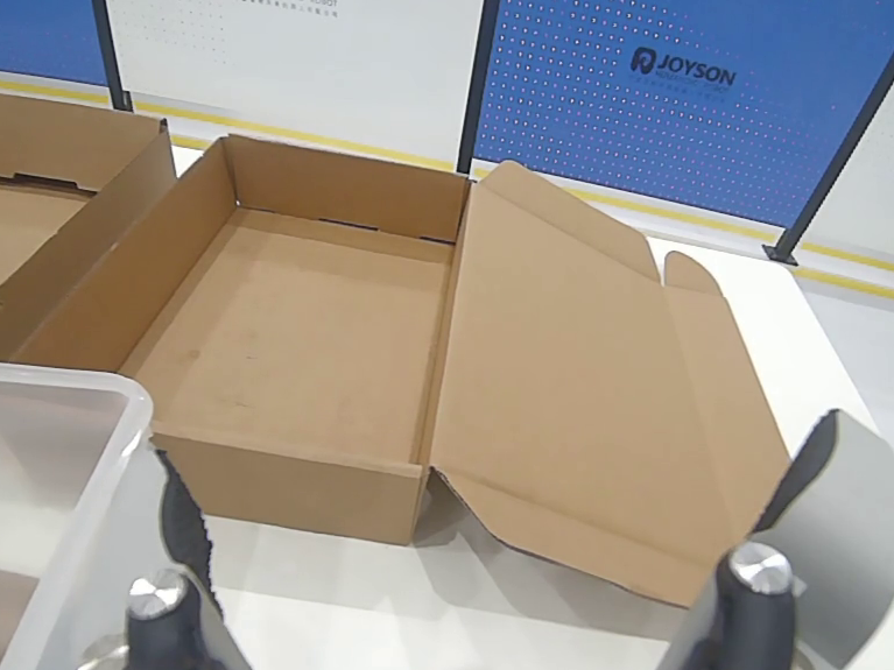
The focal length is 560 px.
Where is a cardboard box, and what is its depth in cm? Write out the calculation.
Location: (332, 329)
Endpoints: (78, 284), (772, 417)
Size in pixels = sqrt((772 - 78)**2 + (417 - 284)**2) = 707 px
Real size ~ 48.2 cm
Distance = focal length * real size / size in pixels = 560 * 48.2 / 707 = 38.2 cm
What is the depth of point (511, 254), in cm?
41.9
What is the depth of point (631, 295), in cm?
47.6
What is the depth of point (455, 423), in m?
0.286
